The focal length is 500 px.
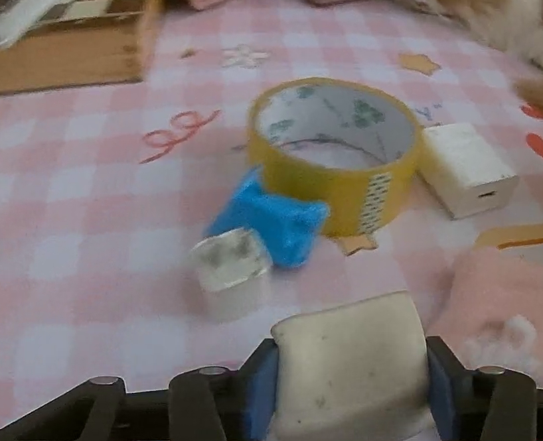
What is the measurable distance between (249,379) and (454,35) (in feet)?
1.36

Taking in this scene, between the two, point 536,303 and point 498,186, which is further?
point 498,186

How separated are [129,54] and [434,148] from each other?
0.686ft

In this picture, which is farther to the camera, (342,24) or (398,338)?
(342,24)

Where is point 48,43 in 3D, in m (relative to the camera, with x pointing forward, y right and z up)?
(0.301, -0.156, 0.119)

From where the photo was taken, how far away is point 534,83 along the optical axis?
1.154 ft

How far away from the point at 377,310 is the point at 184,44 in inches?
12.18

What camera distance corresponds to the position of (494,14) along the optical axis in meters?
0.40

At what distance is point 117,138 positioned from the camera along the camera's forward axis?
29.3 cm

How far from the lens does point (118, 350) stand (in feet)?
0.66

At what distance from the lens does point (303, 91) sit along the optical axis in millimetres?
268

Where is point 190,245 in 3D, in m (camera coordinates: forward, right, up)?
(0.240, -0.040, -0.012)

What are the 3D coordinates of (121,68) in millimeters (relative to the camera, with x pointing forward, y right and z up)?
(324, -107, 104)

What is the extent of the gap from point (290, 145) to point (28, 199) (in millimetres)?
156

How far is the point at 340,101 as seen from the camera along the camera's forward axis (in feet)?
0.90

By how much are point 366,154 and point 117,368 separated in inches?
7.21

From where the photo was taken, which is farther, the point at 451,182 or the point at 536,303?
the point at 451,182

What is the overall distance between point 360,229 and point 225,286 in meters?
0.08

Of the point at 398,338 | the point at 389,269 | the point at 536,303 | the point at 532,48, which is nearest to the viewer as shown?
the point at 398,338

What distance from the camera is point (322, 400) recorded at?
120mm

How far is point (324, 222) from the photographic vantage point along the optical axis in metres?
0.24

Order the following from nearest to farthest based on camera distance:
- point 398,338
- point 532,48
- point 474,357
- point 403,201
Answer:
1. point 398,338
2. point 474,357
3. point 403,201
4. point 532,48

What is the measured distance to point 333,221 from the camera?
0.778ft
